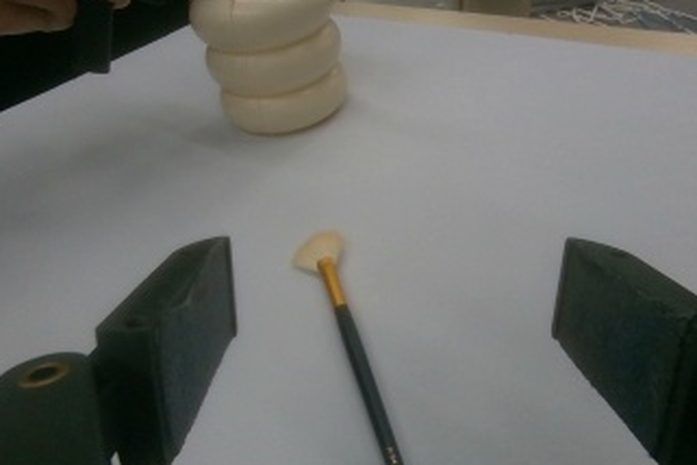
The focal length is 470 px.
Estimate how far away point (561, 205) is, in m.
0.258
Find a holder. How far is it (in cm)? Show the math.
Location: (268, 55)
Endpoints: (207, 62), (340, 43)
Size in pixels = sqrt((340 - 207)^2 + (62 - 43)^2) = 134 px
True size: about 9.7 cm
Depth = focal length * true size / size in pixels = 470 * 9.7 / 134 = 34.0 cm
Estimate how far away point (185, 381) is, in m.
0.074
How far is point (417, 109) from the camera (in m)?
0.360
